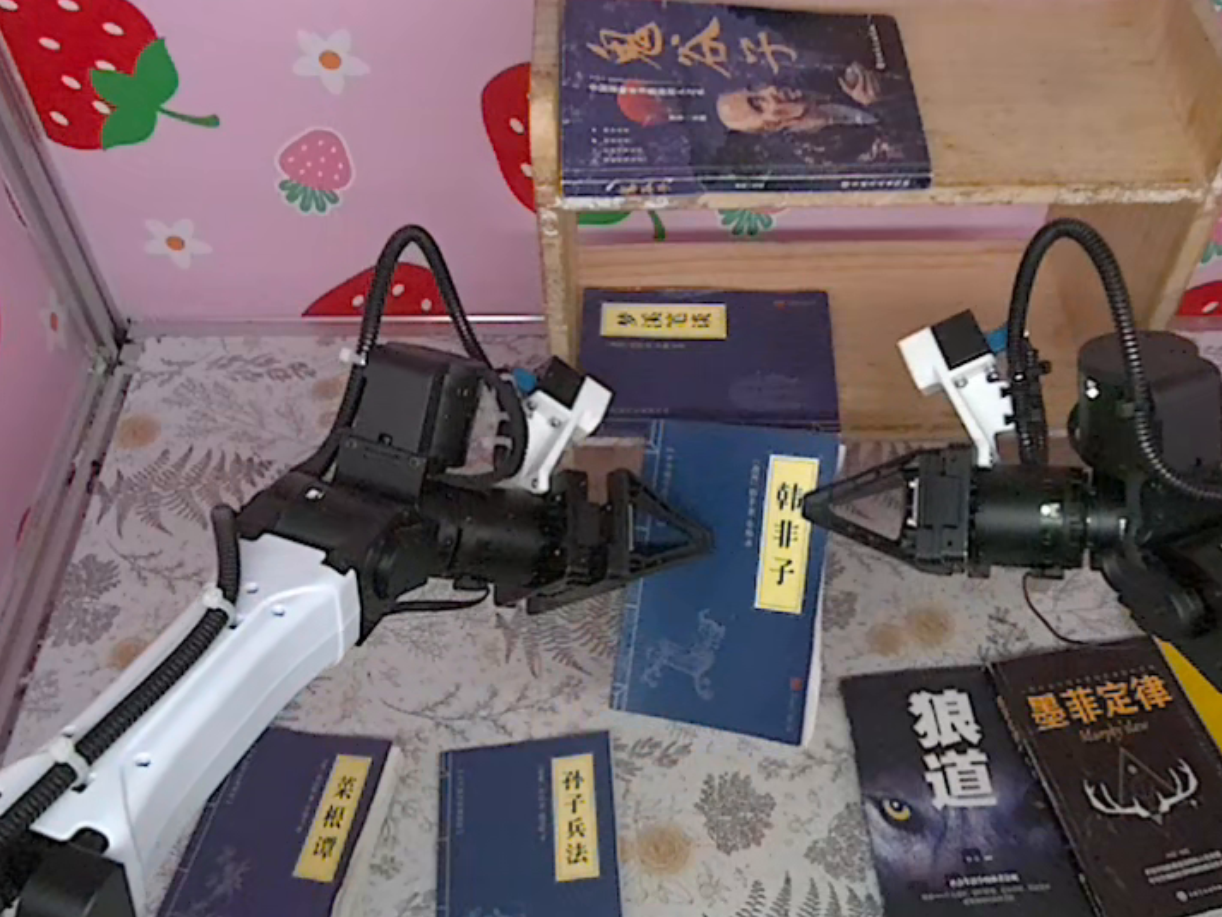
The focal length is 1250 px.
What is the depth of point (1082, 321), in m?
0.937
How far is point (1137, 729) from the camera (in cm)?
94.7
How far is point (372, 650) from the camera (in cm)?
101.8
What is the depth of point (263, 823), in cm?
90.5
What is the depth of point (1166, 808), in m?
0.905
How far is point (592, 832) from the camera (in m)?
0.895
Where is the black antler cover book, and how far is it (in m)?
(1149, 816), 0.900 m
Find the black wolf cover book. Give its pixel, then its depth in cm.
(967, 849), 89.1 cm
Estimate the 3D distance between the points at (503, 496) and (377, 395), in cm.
10.1
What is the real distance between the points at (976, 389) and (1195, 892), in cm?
41.9
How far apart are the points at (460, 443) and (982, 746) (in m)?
0.490
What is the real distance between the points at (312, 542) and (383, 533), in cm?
3.4
